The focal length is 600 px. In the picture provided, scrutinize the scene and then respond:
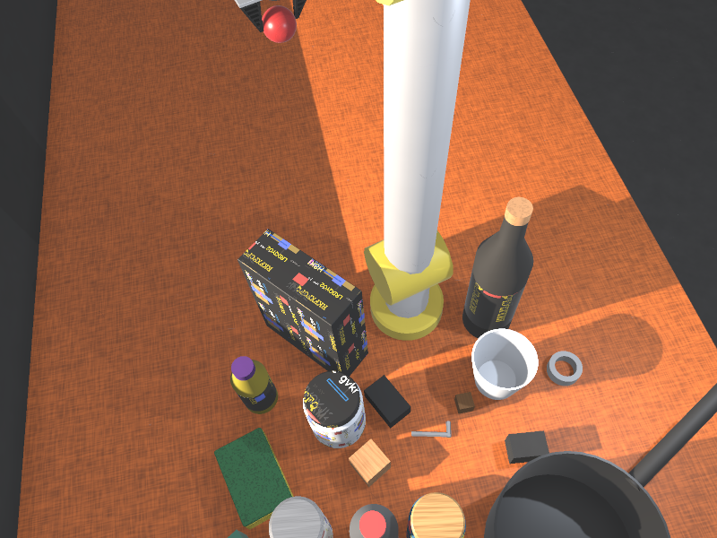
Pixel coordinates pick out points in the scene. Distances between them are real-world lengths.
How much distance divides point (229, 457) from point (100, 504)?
0.650ft

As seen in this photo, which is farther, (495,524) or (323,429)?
(323,429)

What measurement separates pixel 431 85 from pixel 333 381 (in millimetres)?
431

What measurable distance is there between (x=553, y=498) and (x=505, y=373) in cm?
18.4

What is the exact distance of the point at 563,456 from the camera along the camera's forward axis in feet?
2.447

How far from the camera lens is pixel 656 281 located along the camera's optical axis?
3.188ft

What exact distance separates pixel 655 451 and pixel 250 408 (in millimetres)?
542

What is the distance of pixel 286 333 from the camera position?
3.006 feet

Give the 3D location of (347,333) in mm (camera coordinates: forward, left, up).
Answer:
(797, 15, -86)

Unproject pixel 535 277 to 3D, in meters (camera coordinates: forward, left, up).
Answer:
(0.987, -0.293, -0.014)

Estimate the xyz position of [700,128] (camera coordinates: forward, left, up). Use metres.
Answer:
(2.072, -1.190, 0.488)

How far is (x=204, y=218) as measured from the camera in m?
1.085

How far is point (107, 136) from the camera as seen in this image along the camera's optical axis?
1201mm

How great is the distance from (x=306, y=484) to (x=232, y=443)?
0.119m

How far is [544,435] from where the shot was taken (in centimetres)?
82.3

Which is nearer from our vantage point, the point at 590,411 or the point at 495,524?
the point at 495,524

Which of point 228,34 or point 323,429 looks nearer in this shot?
point 323,429

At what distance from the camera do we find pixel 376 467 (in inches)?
31.81

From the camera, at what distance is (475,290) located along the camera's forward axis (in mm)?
835

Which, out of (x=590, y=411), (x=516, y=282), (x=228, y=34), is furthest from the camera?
(x=228, y=34)

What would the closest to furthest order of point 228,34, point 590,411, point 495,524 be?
point 495,524, point 590,411, point 228,34

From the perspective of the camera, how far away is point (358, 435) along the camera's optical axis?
851 mm

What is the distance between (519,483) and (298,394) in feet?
1.122
